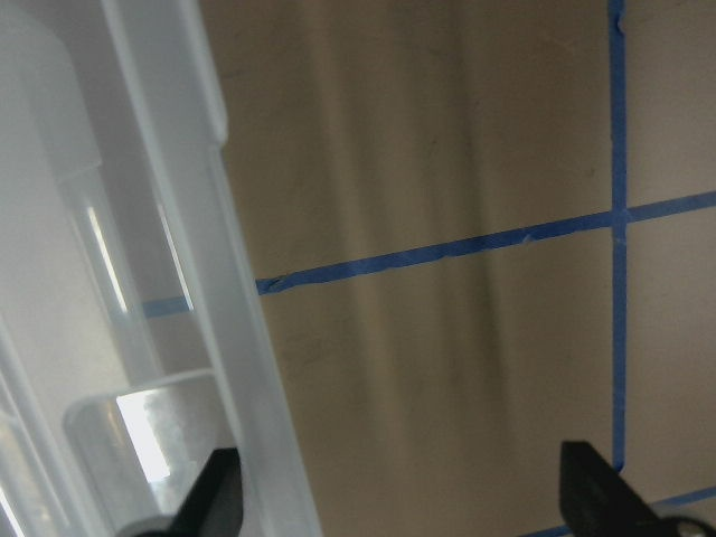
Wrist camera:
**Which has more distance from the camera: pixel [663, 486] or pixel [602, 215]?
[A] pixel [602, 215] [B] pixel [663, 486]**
B

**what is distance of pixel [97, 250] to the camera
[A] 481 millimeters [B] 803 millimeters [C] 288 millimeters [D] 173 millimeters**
C

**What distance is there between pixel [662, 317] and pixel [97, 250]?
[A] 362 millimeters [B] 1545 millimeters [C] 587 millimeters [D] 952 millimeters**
A

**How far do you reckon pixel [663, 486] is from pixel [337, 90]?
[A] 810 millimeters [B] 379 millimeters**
B

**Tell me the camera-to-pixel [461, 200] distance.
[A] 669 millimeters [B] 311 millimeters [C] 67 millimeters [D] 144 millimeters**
B

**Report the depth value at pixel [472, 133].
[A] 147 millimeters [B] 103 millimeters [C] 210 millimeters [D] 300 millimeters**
D

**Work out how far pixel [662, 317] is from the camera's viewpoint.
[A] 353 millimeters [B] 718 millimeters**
A

